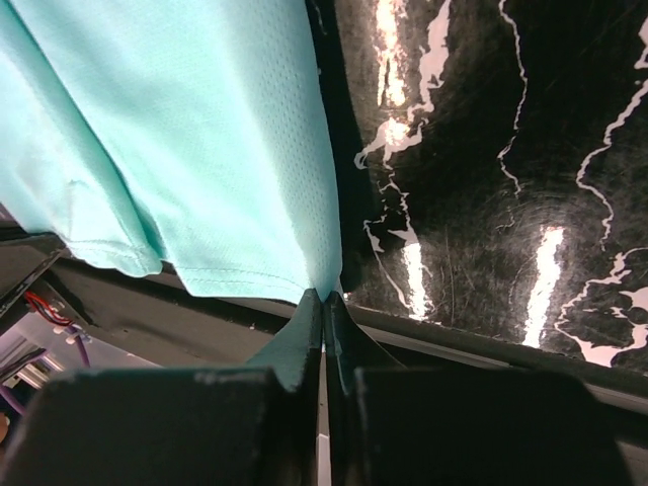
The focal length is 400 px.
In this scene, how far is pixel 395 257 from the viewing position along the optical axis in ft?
0.451

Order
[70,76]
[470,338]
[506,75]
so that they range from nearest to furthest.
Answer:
[506,75] < [70,76] < [470,338]

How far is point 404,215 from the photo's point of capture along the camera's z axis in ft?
0.402

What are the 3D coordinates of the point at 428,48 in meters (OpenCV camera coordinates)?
(0.022, -0.044, 0.087)

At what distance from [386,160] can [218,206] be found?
6.7 centimetres

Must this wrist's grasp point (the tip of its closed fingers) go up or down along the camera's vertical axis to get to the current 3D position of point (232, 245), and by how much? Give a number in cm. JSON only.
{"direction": "up", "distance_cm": 2.0}

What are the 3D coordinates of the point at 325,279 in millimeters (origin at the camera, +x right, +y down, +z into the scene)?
(-1, 11, 135)

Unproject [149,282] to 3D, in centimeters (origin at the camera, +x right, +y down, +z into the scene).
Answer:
(-12.0, 2.4, 26.5)

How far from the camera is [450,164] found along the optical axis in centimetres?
10.4

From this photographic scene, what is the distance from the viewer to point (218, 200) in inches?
5.64

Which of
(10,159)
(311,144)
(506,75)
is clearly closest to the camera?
(506,75)

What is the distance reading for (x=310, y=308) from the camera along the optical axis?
122 mm

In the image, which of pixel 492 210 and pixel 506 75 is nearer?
pixel 506 75

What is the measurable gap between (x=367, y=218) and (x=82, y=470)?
0.359 ft

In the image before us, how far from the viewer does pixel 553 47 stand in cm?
7.7

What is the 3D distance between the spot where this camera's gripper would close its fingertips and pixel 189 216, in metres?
0.062

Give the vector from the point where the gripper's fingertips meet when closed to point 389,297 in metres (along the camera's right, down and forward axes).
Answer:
(0.026, 0.000, 0.005)

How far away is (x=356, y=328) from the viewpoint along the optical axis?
0.342ft

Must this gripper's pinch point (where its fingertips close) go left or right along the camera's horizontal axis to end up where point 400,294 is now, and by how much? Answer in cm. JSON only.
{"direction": "right", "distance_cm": 2.9}

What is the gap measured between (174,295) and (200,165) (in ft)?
0.480

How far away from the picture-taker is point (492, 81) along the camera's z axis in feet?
0.281

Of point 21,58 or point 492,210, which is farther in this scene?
point 21,58

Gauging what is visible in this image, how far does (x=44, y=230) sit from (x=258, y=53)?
0.708ft

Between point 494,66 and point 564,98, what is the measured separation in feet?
0.052

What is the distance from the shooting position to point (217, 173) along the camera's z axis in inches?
5.26

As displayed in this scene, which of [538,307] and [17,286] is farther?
[17,286]

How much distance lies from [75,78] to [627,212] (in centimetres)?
16.5
